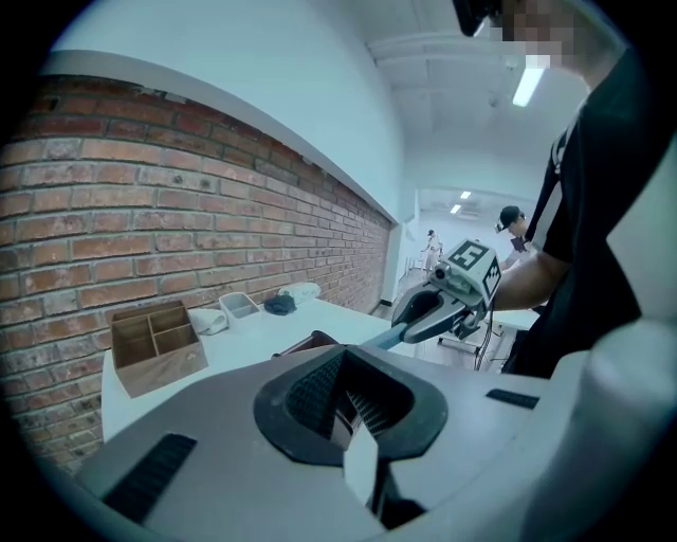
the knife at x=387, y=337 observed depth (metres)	0.198
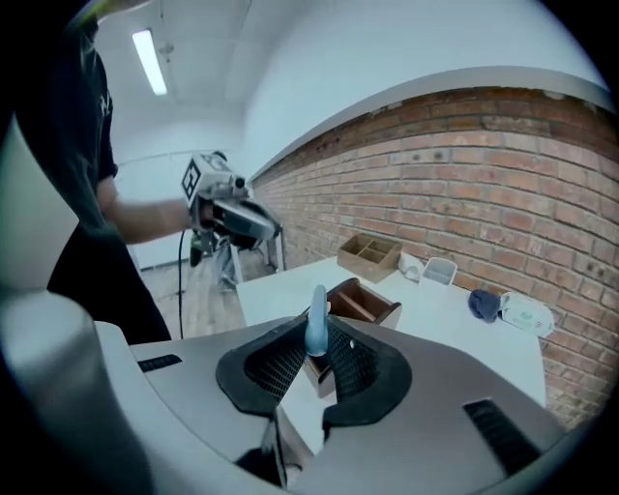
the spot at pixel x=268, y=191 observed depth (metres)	1.901
